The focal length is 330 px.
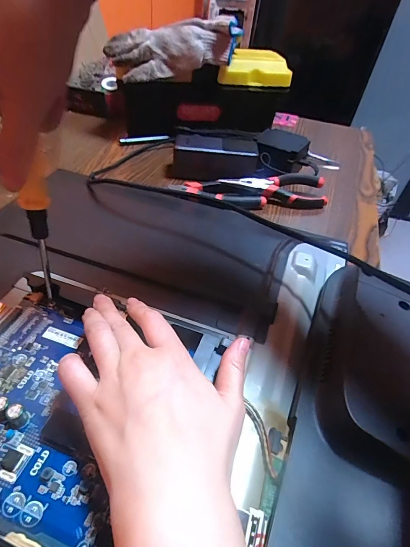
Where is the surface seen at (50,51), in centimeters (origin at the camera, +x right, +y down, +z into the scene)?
(-7.3, -10.4, 15.9)

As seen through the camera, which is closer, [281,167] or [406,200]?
[281,167]

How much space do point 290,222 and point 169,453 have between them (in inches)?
16.11

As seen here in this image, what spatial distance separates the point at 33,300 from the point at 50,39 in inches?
7.05

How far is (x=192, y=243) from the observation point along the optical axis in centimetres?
35.7

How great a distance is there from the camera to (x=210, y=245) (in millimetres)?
357

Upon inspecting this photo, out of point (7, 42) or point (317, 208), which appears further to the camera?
point (317, 208)

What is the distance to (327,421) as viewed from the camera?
0.23 meters

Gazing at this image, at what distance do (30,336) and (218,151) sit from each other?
0.38 m

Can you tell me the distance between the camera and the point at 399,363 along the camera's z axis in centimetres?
25.7

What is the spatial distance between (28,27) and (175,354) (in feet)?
0.56

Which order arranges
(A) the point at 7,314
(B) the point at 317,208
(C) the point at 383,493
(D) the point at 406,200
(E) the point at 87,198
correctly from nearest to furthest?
(C) the point at 383,493
(A) the point at 7,314
(E) the point at 87,198
(B) the point at 317,208
(D) the point at 406,200

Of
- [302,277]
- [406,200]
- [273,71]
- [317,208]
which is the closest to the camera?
[302,277]

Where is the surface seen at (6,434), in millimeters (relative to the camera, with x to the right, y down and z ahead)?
(-121, 98, 182)

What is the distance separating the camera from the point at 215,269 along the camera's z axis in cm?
32.7

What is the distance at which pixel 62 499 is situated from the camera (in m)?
0.16

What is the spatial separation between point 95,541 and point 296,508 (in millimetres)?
117

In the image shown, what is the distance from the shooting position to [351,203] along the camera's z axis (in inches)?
20.32

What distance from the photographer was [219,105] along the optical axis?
23.67 inches

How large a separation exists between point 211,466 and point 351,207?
0.47 metres

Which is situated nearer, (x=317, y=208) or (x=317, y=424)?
(x=317, y=424)

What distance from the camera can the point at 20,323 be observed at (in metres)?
0.24

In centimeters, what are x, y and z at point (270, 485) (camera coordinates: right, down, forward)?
(4.1, 13.3, 19.7)
